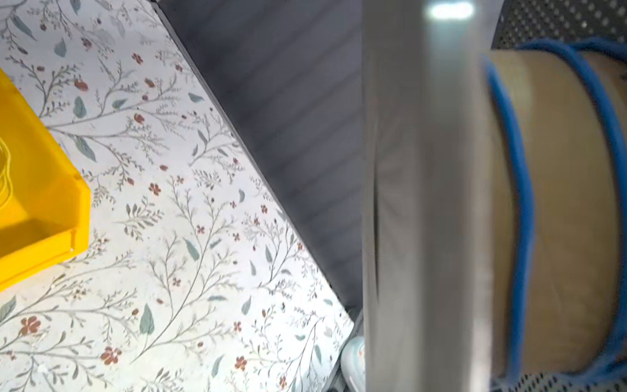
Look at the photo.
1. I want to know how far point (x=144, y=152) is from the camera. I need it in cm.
59.6 centimetres
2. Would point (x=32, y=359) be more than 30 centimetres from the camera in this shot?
yes
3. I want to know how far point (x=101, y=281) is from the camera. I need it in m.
0.476 metres
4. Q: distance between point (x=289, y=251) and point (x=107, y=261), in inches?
12.1 inches
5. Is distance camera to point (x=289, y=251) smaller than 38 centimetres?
no
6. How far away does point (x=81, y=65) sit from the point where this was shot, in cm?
58.3 centimetres
